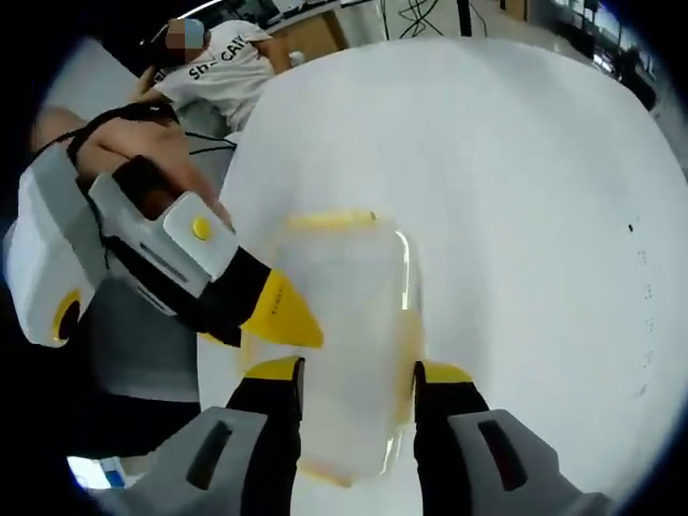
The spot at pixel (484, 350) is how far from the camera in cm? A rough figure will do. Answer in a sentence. The camera depth at the spot at pixel (484, 350) is 15 cm.
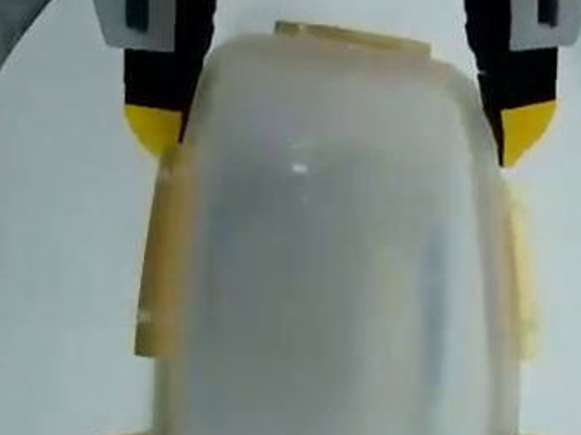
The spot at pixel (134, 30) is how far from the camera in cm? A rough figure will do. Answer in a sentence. The camera depth at the spot at pixel (134, 30) is 9 cm.
